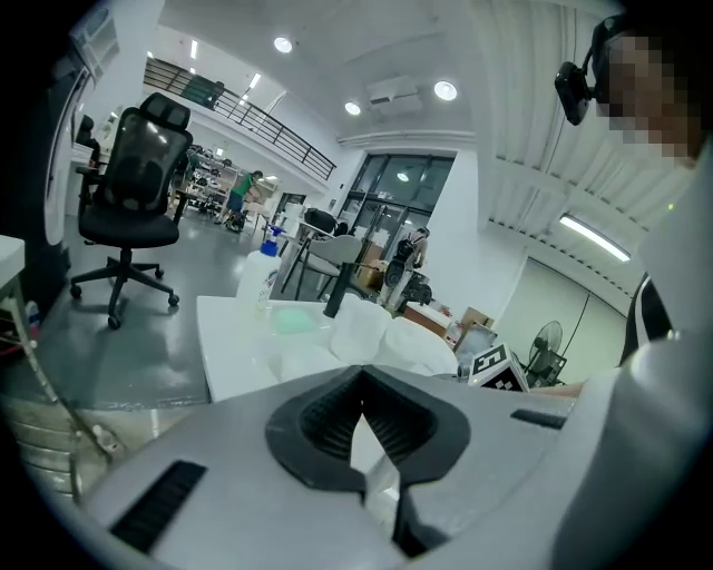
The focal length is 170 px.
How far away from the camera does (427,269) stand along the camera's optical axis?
3937 millimetres

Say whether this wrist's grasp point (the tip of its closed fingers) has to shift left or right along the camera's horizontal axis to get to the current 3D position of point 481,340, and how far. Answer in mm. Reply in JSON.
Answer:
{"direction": "right", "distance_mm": 2289}

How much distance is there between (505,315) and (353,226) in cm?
515.2

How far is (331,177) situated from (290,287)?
6418mm

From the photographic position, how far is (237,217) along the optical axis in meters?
3.19

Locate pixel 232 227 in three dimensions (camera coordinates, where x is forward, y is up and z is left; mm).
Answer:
(3209, 1246, 2836)

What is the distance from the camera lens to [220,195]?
3930 millimetres

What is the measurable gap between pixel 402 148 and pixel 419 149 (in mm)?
609

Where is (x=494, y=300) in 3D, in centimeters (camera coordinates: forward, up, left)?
(302.7, -37.4, -290.8)

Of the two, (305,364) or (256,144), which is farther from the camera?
(256,144)

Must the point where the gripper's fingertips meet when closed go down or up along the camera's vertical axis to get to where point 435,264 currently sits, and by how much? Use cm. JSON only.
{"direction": "up", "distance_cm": 49.2}

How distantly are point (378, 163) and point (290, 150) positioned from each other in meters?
3.27

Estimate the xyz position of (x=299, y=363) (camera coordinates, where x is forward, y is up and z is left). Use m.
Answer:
(0.292, -0.153, 0.111)

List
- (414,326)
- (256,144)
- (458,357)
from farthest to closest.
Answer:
(256,144), (458,357), (414,326)

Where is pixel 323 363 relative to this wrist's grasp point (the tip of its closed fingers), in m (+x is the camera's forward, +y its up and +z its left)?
(0.221, -0.117, 0.080)

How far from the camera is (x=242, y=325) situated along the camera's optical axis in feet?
0.93

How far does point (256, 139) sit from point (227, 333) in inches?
253.82

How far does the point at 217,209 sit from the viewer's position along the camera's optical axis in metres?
3.90

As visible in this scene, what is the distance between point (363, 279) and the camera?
13.771 feet

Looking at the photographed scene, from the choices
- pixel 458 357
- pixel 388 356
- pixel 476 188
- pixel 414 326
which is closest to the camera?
pixel 388 356

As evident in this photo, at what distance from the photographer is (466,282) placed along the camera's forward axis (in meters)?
3.40

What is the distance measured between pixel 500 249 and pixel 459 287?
4.160 feet

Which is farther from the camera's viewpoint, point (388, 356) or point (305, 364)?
point (388, 356)

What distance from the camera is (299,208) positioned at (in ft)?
21.73

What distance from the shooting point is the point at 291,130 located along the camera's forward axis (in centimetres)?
438.4

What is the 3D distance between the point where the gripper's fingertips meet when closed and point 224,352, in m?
0.25

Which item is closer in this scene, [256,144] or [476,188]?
[476,188]
